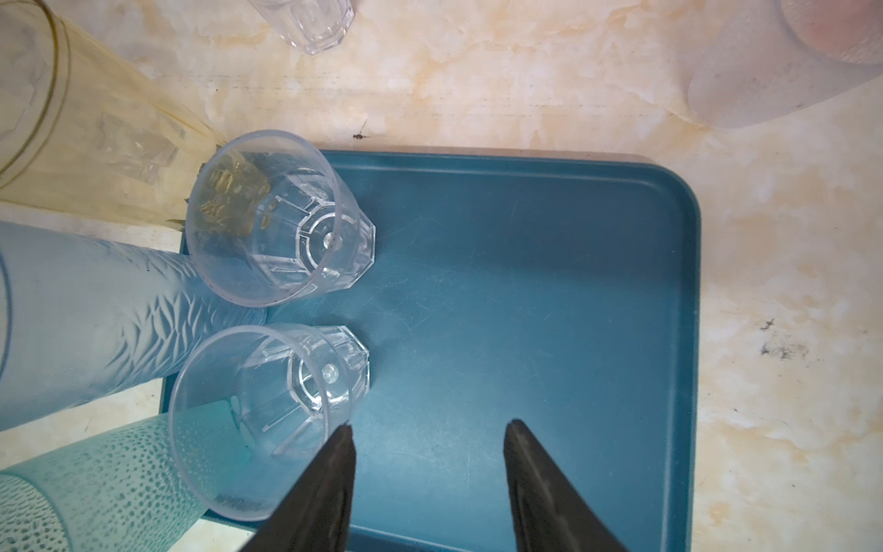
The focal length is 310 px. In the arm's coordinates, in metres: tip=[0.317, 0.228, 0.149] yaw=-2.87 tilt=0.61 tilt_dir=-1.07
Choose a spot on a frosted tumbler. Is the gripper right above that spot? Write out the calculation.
Frosted tumbler: pixel (108, 311)
Where the gripper would land: (461, 365)
Gap right in the picture ≈ -0.152 m
Gap up in the picture ≈ 0.036 m
Picture right, in the arm's axes = (cos(yaw), sin(yaw)) = (cos(-2.87), sin(-2.87)) = (-0.963, -0.268)
Picture up, in the arm's axes = (-sin(yaw), cos(yaw)) = (0.268, -0.963)
Move = gap right × picture right + gap up × picture up = -0.152 × (-0.963, -0.268) + 0.036 × (0.268, -0.963) = (0.156, 0.006) m
Target = tip + move = (0.317, 0.228) + (0.156, 0.006) = (0.473, 0.234) m
Distance to move = √(0.156² + 0.006²) = 0.156 m
Lined up (within 0.02 m)? 0.156 ≥ 0.02, so no
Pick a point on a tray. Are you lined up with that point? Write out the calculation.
Tray: pixel (522, 307)
Where the gripper would land: (461, 365)
Gap right in the picture ≈ 0.045 m
Gap up in the picture ≈ 0.040 m
Picture right, in the arm's axes = (cos(yaw), sin(yaw)) = (cos(-2.87), sin(-2.87)) = (-0.963, -0.268)
Picture up, in the arm's axes = (-sin(yaw), cos(yaw)) = (0.268, -0.963)
Move = gap right × picture right + gap up × picture up = 0.045 × (-0.963, -0.268) + 0.040 × (0.268, -0.963) = (-0.033, -0.051) m
Target = tip + move = (0.317, 0.228) + (-0.033, -0.051) = (0.284, 0.177) m
Distance to move = √((-0.033)² + (-0.051)²) = 0.061 m
Lined up (within 0.02 m)? 0.061 ≥ 0.02, so no
